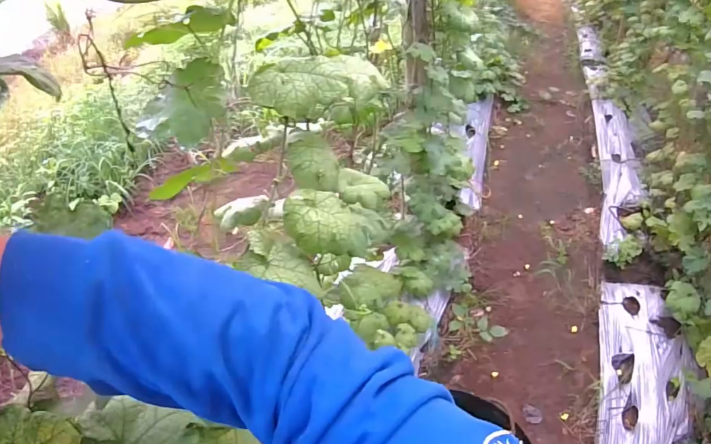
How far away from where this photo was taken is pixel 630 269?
179.8 cm

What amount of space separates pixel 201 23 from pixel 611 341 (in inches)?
73.33

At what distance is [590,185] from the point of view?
239.9cm

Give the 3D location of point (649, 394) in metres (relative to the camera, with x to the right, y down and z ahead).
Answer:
(1.184, 0.650, 1.331)

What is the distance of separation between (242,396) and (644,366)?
182.8 cm

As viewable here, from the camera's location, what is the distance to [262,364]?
0.610ft

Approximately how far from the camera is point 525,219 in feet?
7.284

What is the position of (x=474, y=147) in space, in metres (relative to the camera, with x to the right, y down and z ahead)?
(0.719, -0.461, 2.543)

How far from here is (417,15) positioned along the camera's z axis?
1338 millimetres

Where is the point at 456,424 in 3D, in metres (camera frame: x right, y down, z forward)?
(0.047, 0.091, 0.179)

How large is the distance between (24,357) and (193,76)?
589mm

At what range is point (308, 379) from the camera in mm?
187

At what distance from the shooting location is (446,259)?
1.749m

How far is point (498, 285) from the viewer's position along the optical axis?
188.4 centimetres

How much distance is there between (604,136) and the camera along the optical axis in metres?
2.655
